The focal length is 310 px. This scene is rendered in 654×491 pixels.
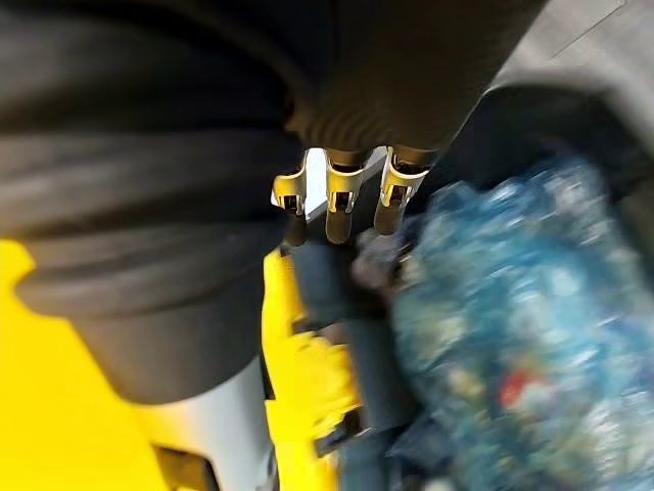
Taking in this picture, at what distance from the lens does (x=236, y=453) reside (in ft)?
0.225

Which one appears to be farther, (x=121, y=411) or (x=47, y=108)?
(x=121, y=411)

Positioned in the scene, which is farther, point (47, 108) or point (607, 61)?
point (607, 61)

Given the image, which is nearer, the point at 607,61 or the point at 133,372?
the point at 133,372

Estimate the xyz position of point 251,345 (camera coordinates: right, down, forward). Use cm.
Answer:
(-1.4, 1.9, 6.6)

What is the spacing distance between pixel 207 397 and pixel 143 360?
14 millimetres

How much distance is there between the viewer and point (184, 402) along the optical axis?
5.9cm

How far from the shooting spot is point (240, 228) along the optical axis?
5.6cm

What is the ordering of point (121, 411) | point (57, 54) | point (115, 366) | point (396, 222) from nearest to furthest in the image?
point (57, 54) → point (115, 366) → point (396, 222) → point (121, 411)

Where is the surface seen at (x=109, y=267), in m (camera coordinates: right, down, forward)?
(-0.032, 0.001, 0.048)

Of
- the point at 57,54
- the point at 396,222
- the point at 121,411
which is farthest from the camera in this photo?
the point at 121,411

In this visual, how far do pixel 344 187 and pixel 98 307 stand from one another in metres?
0.102

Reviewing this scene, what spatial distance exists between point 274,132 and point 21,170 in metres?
0.035

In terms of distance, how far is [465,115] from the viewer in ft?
0.223

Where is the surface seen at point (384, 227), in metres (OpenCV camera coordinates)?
(0.035, -0.016, 0.161)

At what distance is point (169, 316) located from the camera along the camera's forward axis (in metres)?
0.053

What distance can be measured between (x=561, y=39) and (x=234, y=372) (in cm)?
77.0

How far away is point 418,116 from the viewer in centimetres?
6.4

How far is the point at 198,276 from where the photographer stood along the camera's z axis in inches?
2.06

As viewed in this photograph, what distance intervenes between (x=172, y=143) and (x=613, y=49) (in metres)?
0.741

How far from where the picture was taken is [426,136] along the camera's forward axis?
0.071 meters

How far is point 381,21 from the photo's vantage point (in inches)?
1.68

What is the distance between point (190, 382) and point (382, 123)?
0.064 m
